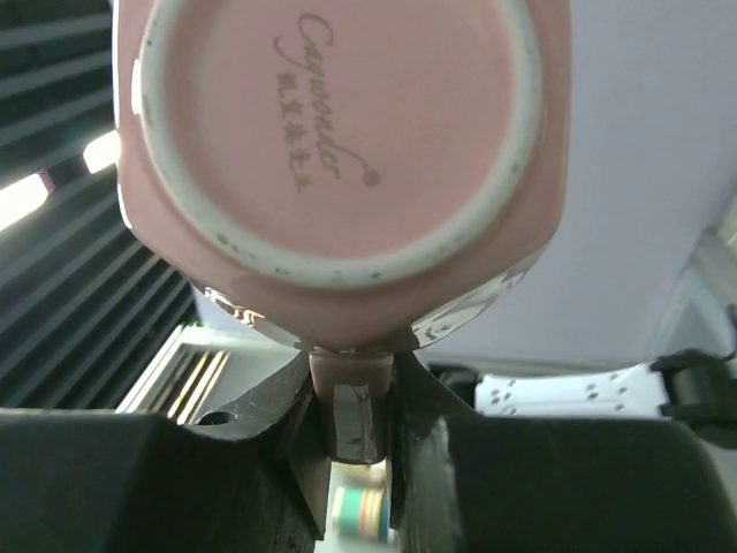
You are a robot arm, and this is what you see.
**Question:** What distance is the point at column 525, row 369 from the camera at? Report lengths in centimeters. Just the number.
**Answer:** 86.5

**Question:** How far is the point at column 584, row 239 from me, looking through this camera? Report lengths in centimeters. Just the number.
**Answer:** 71.0

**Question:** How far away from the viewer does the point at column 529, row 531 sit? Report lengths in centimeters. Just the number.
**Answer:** 2.9

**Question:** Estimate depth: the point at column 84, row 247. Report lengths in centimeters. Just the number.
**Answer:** 224.3

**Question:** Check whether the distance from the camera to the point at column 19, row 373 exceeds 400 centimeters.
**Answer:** no

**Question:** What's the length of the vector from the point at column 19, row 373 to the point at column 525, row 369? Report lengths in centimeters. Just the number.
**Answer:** 217.0

